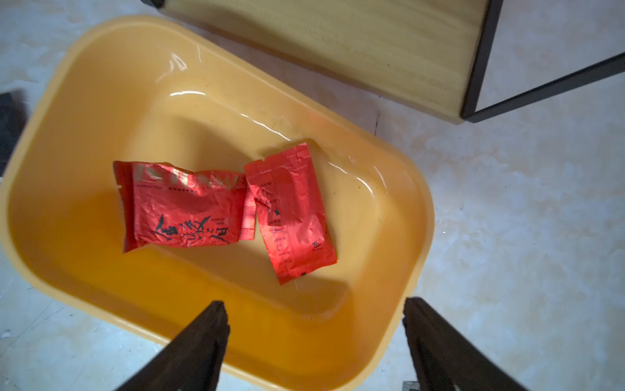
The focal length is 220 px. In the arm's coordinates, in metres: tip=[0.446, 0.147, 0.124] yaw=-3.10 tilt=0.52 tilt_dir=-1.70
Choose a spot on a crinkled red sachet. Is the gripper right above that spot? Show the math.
Crinkled red sachet: pixel (186, 206)
Spot straight below the gripper: (303, 262)
Offset right in the image: about -0.084 m
Offset up in the image: about 0.044 m
Image right, in the arm's axes = (cos(yaw), sin(yaw)) = (cos(-3.10), sin(-3.10)) = (-0.999, -0.042)
Image up, in the arm's axes = (-sin(yaw), cos(yaw)) = (0.042, -0.999)
Move = offset right * image right + offset up * image up = -0.084 * (-0.999, -0.042) + 0.044 * (0.042, -0.999) = (0.086, -0.040) m
Goal = tip + move = (0.446, 0.147) + (0.086, -0.040) = (0.532, 0.107) m
Distance to move = sqrt(0.086^2 + (-0.040)^2) = 0.095 m
Lined up (within 0.02 m)? 0.095 >= 0.02, so no
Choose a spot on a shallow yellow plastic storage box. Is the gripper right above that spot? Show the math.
Shallow yellow plastic storage box: pixel (101, 101)
Spot straight below the gripper: (303, 262)
Offset right in the image: about -0.144 m
Offset up in the image: about 0.110 m
Image right, in the arm's axes = (cos(yaw), sin(yaw)) = (cos(-3.10), sin(-3.10)) = (-0.999, -0.042)
Image up, in the arm's axes = (-sin(yaw), cos(yaw)) = (0.042, -0.999)
Move = offset right * image right + offset up * image up = -0.144 * (-0.999, -0.042) + 0.110 * (0.042, -0.999) = (0.148, -0.104) m
Goal = tip + move = (0.446, 0.147) + (0.148, -0.104) = (0.594, 0.043) m
Distance to move = sqrt(0.148^2 + (-0.104)^2) = 0.181 m
Lined up (within 0.02 m)? 0.181 >= 0.02, so no
